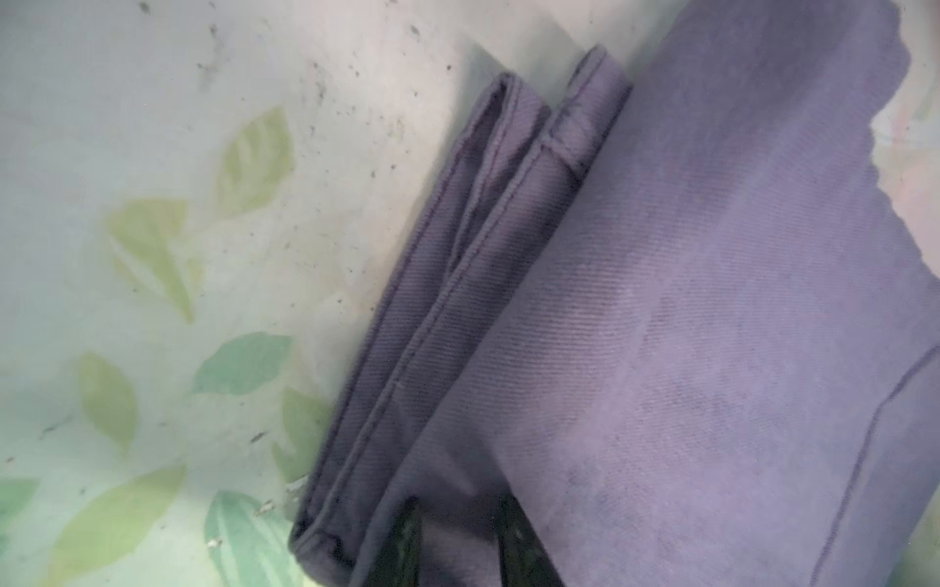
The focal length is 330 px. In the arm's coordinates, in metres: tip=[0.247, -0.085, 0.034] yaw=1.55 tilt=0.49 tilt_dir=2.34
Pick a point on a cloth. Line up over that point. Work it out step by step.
Cloth: at (654, 353)
Going straight down, the gripper lands at: (463, 491)
Error right in the image ~ 0.061 m
Error up in the image ~ 0.035 m
Image right, in the arm's axes = (cos(yaw), sin(yaw)) = (cos(1.55), sin(1.55)) = (0.021, 1.000)
Image up, in the arm's axes = (-sin(yaw), cos(yaw)) = (-1.000, 0.021)
Move = error right * image right + error up * image up = 0.061 * (0.021, 1.000) + 0.035 * (-1.000, 0.021) = (-0.034, 0.062) m
New position = tip + move = (0.247, -0.085) + (-0.034, 0.062) = (0.213, -0.023) m
Distance to move = sqrt((-0.034)**2 + 0.062**2) = 0.071 m
Lined up already (within 0.02 m)? 0.071 >= 0.02, so no
